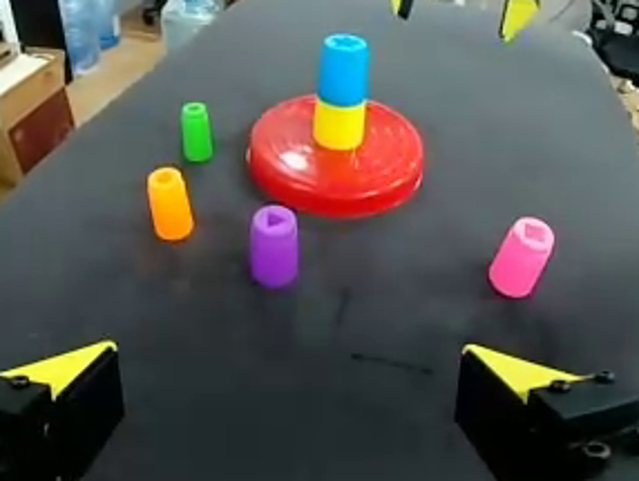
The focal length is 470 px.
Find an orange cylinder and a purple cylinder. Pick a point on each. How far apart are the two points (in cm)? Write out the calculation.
Orange cylinder: at (170, 206), depth ≈ 36.2 cm
Purple cylinder: at (275, 222), depth ≈ 33.9 cm
Difference across the image ≈ 8.6 cm
Depth difference = 36.2 - 33.9 = 2.3 cm
Straight-line distance = √(difference across the image² + depth difference²) = √(8.6² + 2.3²) = 8.9 cm
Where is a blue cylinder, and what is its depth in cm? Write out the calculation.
Pixel: (345, 50)
Edge pixels: (342, 34), (342, 106)
Size in the image = 106 - 34 = 72 px
Physical size ≈ 6.5 cm
Depth = focal length · physical size / size in the image = 470 · 6.5 / 72 = 42.4 cm
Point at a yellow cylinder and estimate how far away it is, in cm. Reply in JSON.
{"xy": [338, 126], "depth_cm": 43.4}
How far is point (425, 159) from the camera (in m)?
0.478
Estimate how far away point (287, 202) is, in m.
0.417
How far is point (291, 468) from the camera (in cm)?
23.8
